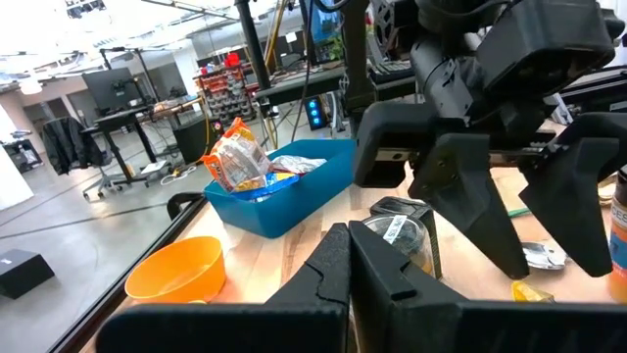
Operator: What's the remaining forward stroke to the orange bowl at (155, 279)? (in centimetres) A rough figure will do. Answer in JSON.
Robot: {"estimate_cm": 25}
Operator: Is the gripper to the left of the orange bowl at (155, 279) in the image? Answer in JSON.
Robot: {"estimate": false}
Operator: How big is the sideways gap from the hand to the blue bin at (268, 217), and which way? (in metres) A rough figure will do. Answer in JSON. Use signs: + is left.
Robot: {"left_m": 0.08}
